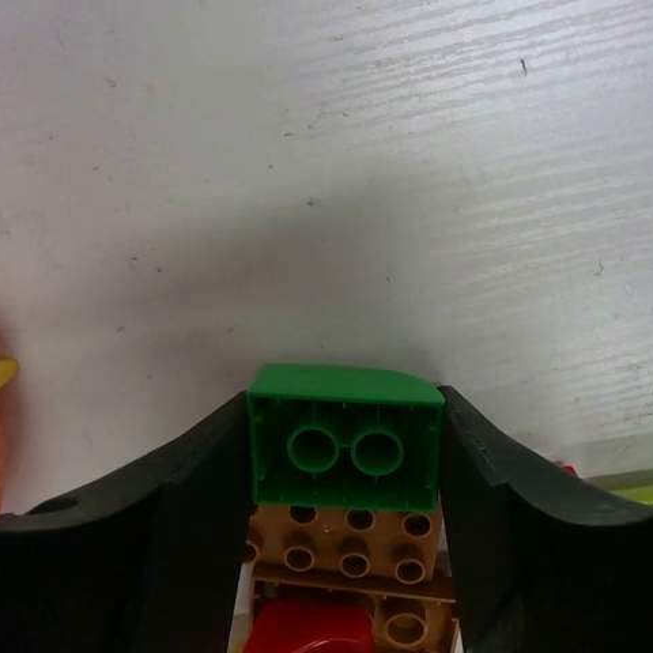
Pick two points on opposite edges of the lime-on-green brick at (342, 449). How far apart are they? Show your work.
Real span ≈ 3.6 cm
Opposite edges: (339, 506), (347, 366)
Span in pixels = sqrt((347 - 339)^2 + (506 - 366)^2) = 140 px
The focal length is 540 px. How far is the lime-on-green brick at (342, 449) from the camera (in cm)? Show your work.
Distance = focal length * real span / span in pixels = 540 * 3.6 / 140 = 13.9 cm
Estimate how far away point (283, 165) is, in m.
0.134
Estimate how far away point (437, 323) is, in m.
0.144
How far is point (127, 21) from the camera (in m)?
0.125
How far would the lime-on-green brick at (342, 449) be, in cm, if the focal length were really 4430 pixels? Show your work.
Distance = focal length * real span / span in pixels = 4430 * 3.6 / 140 = 113.9 cm
